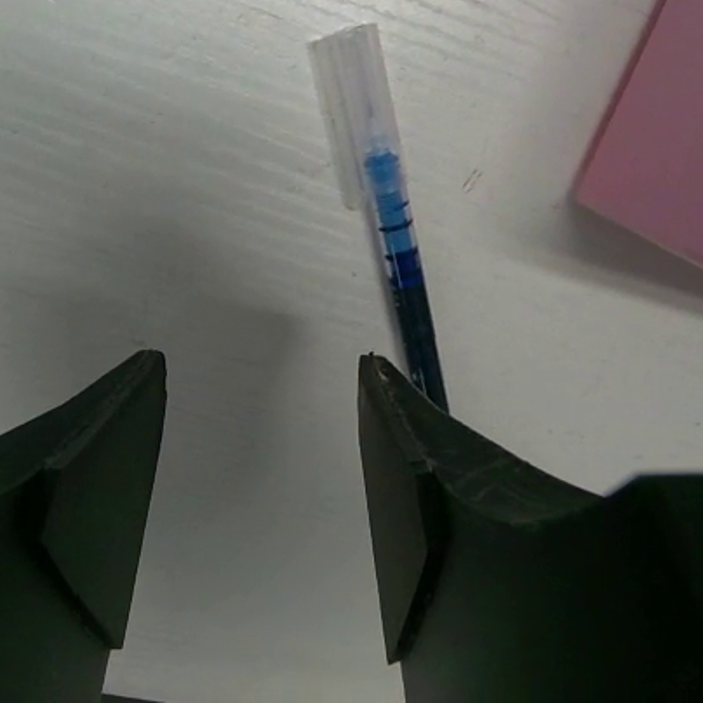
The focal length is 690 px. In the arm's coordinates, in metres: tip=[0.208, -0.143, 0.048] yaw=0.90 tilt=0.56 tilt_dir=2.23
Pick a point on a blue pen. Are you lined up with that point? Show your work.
Blue pen: pixel (348, 60)
Spot straight below the gripper: (242, 306)
Error right in the picture ≈ 0.026 m
Error up in the picture ≈ 0.063 m
Picture right, in the arm's axes = (cos(yaw), sin(yaw)) = (cos(0.90), sin(0.90)) = (0.622, 0.783)
Picture up, in the arm's axes = (-sin(yaw), cos(yaw)) = (-0.783, 0.622)
Move = error right × picture right + error up × picture up = 0.026 × (0.622, 0.783) + 0.063 × (-0.783, 0.622) = (-0.033, 0.060) m
Goal = tip + move = (0.208, -0.143) + (-0.033, 0.060) = (0.175, -0.083) m
Length of the move = √((-0.033)² + 0.060²) = 0.068 m
Lined up (within 0.02 m)? 0.068 ≥ 0.02, so no
